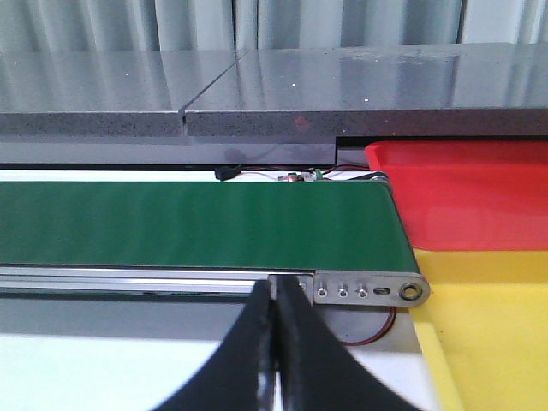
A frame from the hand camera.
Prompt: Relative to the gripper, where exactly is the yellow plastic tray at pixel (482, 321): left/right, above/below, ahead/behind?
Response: 16.8 centimetres right, 14.7 centimetres down and 19.2 centimetres forward.

